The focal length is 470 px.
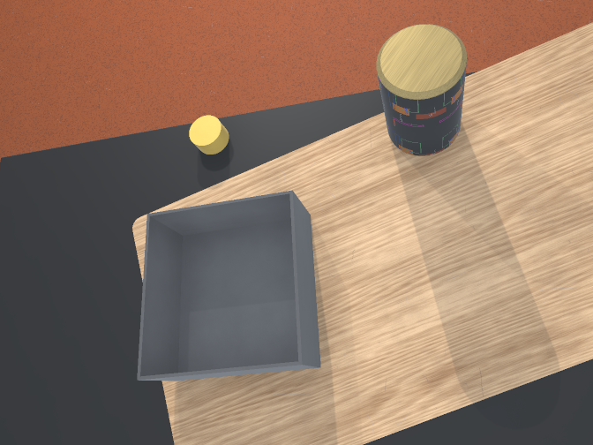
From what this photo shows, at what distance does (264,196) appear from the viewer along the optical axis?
42.7cm

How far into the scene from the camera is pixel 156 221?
0.465 metres

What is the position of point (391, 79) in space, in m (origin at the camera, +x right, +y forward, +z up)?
(0.078, 0.380, 0.118)

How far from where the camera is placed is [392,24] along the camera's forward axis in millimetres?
1271

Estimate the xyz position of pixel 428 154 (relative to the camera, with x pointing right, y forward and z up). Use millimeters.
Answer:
(132, 458, 68)

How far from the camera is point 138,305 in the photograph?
50.2 centimetres

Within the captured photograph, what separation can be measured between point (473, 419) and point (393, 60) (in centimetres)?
30.6

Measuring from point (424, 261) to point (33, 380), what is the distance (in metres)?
0.421

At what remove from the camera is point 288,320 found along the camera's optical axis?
448 millimetres

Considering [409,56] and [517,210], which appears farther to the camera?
[517,210]

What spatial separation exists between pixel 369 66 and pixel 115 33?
2.803ft

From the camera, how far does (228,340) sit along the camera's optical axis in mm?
459

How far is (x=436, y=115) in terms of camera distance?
395mm

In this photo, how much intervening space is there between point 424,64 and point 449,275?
187 mm

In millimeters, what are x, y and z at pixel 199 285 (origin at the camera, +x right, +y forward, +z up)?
(-98, 486, -65)

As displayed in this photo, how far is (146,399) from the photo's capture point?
1.529ft

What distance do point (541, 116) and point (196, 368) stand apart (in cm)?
41.8

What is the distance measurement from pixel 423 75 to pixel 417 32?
0.143 ft

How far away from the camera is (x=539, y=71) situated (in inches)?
18.20
